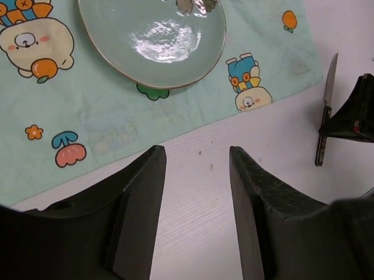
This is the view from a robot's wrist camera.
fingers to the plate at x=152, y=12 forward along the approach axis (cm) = 26.7
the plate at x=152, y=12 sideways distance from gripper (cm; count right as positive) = -6.5
